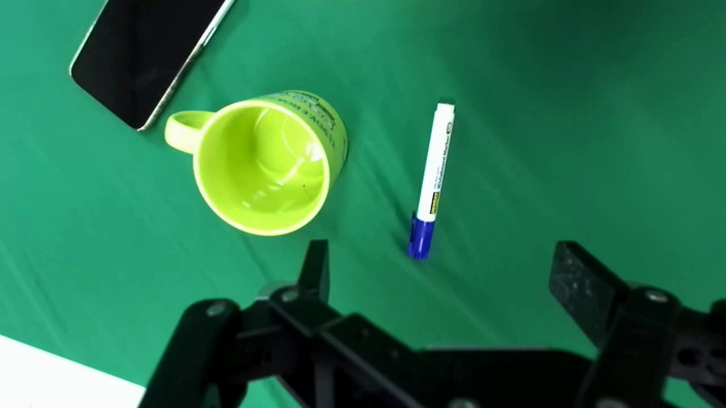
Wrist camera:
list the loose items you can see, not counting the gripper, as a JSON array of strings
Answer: ["phone", "mug", "marker"]
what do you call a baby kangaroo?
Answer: a joey
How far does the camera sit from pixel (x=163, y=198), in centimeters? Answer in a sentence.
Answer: From the lens, pixel (x=163, y=198) is about 37.3 cm away.
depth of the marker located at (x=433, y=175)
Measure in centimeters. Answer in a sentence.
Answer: The range from the camera to the marker located at (x=433, y=175) is 33.3 cm.
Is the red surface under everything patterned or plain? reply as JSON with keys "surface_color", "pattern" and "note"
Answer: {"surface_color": "green", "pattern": "plain", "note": "the surface is green, not red"}
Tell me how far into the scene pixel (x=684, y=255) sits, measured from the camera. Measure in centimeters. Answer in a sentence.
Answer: In camera coordinates, pixel (x=684, y=255) has a depth of 34.8 cm.
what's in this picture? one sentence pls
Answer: A lime-green mug, a phone and a white marker with a blue cap lie on a green surface, with black gripper fingers at the bottom of the frame.
